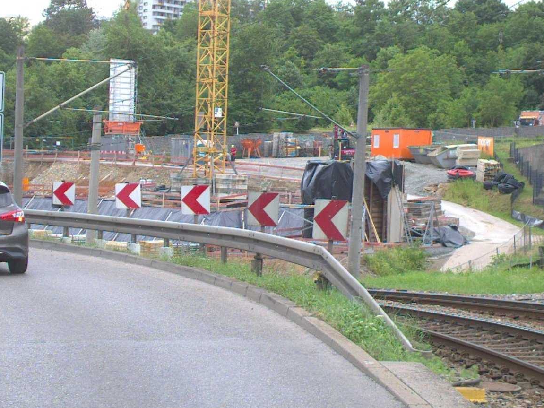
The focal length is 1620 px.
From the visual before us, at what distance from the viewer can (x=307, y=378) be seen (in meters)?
13.6

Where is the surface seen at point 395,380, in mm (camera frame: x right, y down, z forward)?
(1006, 1424, 13194)

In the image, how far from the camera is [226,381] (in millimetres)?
13372

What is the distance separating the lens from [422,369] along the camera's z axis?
14.7 meters

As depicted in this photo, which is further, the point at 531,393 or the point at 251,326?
the point at 251,326

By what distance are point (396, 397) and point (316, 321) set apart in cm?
523

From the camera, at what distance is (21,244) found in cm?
2431

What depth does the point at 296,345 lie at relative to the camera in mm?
16237

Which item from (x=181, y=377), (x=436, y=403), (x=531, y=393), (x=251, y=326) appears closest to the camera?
(x=436, y=403)

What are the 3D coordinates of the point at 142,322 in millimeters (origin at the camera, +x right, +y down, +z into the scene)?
(-1479, 1343, 18486)

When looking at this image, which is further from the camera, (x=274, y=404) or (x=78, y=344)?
(x=78, y=344)

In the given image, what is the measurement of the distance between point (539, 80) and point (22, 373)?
20881 millimetres

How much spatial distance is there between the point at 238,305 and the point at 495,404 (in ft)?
27.0

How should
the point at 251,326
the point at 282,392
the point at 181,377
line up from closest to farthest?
1. the point at 282,392
2. the point at 181,377
3. the point at 251,326

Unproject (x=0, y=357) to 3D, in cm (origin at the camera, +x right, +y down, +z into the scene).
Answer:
(-250, 140, 1488)

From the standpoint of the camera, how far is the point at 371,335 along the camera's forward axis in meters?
16.2

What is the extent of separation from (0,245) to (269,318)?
260 inches

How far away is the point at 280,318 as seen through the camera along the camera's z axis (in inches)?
755

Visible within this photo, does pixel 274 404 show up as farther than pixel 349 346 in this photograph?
No

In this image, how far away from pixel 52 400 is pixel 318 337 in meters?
5.35

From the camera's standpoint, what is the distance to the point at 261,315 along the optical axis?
19461 millimetres

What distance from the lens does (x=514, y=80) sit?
32685mm

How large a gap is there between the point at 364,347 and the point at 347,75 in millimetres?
16045
